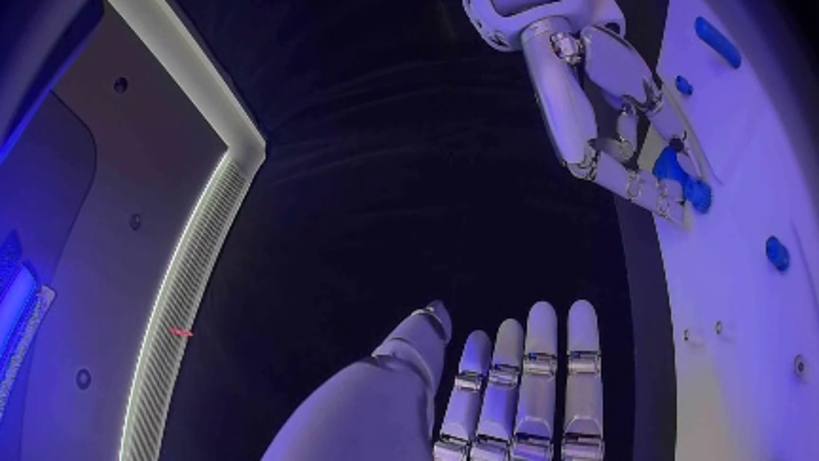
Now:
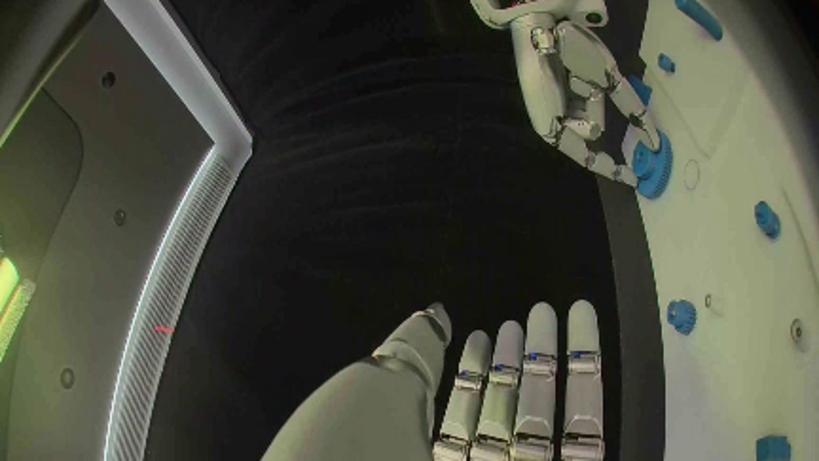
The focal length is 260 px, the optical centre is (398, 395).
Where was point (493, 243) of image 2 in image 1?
[508, 251]
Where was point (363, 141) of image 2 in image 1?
[376, 146]
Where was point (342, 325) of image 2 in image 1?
[358, 331]
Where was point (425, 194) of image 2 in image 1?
[440, 201]
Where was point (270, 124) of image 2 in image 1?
[283, 128]
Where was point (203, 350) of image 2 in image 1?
[219, 352]
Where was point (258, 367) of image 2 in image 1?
[274, 371]
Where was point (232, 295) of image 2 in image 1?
[247, 299]
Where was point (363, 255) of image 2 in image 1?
[378, 261]
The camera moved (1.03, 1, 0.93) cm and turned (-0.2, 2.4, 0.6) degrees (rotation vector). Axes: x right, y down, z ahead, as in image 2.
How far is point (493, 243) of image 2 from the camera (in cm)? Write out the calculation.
Same point in image 1: (508, 251)
Lens distortion: too large to triangulate
Depth ≈ 60.7 cm
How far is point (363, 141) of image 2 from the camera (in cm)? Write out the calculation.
Same point in image 1: (376, 146)
Lens distortion: too large to triangulate
Depth ≈ 82.7 cm
